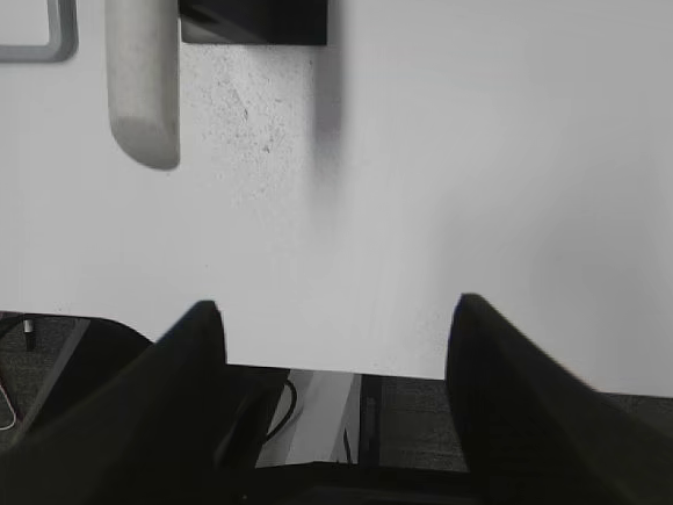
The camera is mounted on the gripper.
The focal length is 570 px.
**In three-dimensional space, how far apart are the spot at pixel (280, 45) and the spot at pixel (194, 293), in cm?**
15.1 cm

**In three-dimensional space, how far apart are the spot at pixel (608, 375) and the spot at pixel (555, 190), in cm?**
11.2 cm

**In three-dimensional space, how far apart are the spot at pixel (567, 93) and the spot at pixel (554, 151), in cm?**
3.0 cm

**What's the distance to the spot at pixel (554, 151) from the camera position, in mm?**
300 mm

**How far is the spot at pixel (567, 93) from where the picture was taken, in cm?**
29.2 cm

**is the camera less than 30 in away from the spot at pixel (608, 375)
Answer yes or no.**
yes

